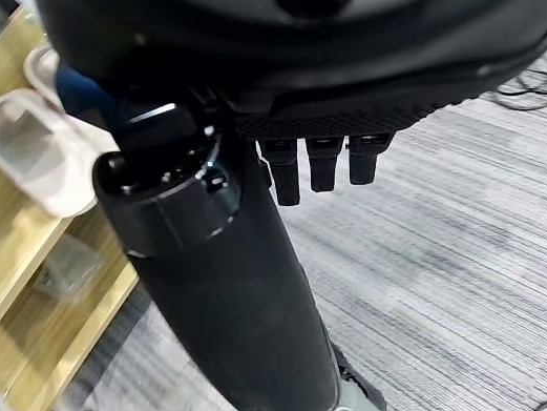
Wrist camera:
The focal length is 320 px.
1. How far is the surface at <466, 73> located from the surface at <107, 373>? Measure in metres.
0.761m.
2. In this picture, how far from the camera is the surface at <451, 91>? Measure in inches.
2.0in.
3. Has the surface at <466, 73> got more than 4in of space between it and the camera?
Nope.
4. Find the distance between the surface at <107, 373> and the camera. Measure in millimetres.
624mm.
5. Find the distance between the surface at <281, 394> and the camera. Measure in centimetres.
7.5cm.
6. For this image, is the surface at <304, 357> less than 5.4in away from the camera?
Yep.
